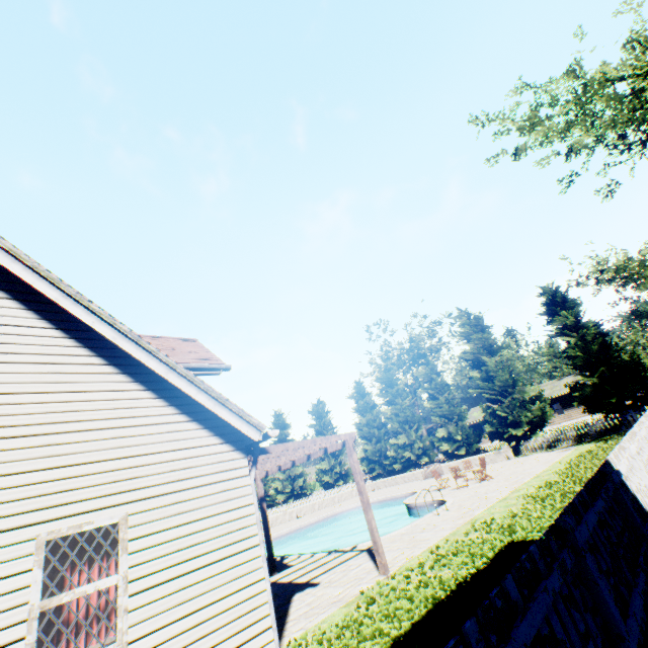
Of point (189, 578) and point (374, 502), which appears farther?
point (374, 502)

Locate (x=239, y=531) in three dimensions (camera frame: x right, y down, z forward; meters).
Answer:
(-1.49, 3.66, 5.72)

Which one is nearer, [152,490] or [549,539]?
[549,539]

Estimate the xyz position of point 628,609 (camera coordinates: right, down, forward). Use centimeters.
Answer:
(309, 290, 329)

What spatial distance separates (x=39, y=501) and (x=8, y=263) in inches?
142

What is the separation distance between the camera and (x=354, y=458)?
841 centimetres

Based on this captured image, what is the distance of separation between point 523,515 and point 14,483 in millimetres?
11174

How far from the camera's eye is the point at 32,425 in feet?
15.3

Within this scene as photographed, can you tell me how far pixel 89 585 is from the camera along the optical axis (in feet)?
14.0

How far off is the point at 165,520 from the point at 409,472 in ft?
99.1

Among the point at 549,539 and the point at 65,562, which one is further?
the point at 65,562

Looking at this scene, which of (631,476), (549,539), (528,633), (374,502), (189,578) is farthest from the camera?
(374,502)

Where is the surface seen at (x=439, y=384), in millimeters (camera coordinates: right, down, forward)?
(11495, 5973, 32125)

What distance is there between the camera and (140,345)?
5.75 meters

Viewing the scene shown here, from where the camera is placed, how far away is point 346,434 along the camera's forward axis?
8.70 metres

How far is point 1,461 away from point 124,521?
5.89ft

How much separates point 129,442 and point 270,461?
4175 millimetres

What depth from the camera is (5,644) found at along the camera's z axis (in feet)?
12.0

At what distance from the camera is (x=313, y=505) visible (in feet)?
94.9

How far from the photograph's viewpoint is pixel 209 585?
16.6 ft

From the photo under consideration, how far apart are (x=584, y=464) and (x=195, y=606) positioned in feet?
52.3

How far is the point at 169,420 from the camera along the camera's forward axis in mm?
5875

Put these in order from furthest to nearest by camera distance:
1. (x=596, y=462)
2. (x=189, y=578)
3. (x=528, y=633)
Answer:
(x=596, y=462)
(x=189, y=578)
(x=528, y=633)
